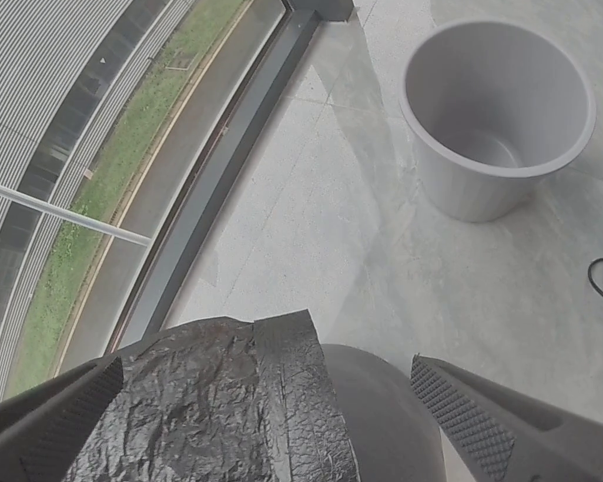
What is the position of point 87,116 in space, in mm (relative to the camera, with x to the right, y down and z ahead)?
(-354, -204, 406)

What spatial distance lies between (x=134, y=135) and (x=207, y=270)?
0.316 m

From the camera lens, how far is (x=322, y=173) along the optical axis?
0.603m

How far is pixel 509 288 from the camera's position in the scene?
44.0cm

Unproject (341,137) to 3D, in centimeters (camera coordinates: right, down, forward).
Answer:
(8.5, -21.1, 60.7)

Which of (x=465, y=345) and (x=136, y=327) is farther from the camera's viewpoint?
(x=136, y=327)

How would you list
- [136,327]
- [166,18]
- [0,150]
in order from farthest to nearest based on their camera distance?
1. [136,327]
2. [166,18]
3. [0,150]

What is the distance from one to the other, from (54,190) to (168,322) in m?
0.373

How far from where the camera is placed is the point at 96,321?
0.562 meters

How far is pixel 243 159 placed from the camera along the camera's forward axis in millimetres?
659

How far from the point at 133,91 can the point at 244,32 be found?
1.057 feet

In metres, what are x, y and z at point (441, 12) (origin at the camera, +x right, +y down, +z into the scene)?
(0.356, -0.536, 0.586)

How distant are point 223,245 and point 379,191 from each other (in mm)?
337

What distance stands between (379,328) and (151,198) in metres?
0.507

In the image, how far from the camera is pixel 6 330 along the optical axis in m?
0.390

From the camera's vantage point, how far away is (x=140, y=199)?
1.841 feet

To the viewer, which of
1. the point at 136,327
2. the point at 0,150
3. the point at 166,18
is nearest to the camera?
the point at 0,150

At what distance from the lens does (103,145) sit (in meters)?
0.450

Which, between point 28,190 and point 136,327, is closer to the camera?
point 28,190

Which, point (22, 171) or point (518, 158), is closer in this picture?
point (22, 171)

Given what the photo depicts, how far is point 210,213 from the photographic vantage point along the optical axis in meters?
0.635

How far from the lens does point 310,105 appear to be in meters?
0.651

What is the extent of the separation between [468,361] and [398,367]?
0.109 m
